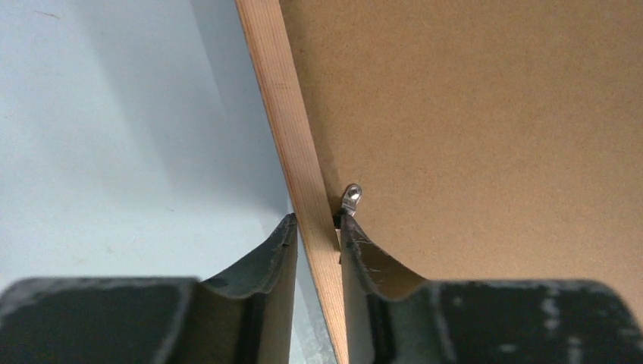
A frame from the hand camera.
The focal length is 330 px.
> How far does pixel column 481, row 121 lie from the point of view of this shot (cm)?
15.6 centimeters
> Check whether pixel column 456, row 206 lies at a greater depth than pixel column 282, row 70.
Yes
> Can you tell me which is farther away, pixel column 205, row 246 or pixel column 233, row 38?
Pixel column 205, row 246
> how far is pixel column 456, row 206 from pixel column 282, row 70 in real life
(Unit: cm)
10.8 centimeters
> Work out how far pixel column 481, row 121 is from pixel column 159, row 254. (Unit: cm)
16.3 centimeters
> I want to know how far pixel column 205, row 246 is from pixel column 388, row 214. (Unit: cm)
8.9 centimeters
